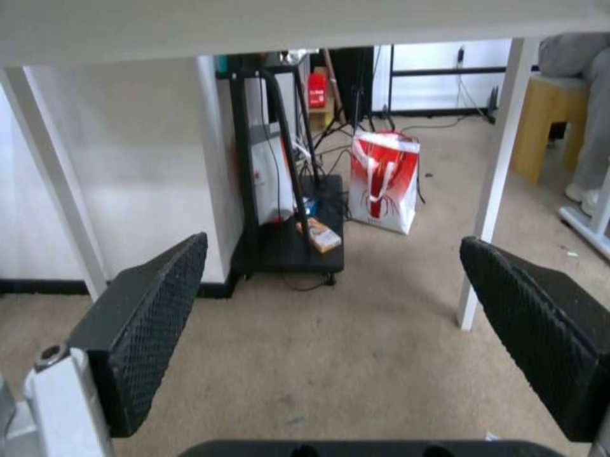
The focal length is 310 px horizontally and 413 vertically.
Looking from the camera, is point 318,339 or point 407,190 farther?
point 407,190

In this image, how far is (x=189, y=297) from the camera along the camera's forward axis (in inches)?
3.88

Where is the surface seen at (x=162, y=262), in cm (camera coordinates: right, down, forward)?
(-4.3, 0.7, 9.1)

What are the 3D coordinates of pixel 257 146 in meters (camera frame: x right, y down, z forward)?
(-0.177, -0.227, 1.117)

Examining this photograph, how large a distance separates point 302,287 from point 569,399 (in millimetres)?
1070

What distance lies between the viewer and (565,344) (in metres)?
0.074

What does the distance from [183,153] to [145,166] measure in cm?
13.4

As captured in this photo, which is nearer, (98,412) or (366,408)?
(98,412)

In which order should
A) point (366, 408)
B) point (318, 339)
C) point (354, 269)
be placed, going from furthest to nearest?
1. point (354, 269)
2. point (318, 339)
3. point (366, 408)

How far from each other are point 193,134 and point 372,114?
2.248 m

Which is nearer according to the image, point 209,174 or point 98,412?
point 98,412

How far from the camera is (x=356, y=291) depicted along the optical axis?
1.102m

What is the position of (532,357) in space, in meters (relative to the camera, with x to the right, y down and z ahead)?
(0.063, 0.027, 0.085)

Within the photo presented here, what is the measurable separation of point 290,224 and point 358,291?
36.3 centimetres

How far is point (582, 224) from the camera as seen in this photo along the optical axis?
1.277m

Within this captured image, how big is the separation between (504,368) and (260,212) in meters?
0.860

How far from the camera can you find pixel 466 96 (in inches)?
107.44

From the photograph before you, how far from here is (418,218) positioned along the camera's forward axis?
145.3cm

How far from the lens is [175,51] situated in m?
0.281

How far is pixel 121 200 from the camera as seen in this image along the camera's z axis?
3.274ft

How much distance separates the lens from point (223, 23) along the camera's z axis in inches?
10.18

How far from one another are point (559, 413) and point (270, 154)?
3.645 feet

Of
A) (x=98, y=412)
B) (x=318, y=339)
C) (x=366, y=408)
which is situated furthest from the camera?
(x=318, y=339)
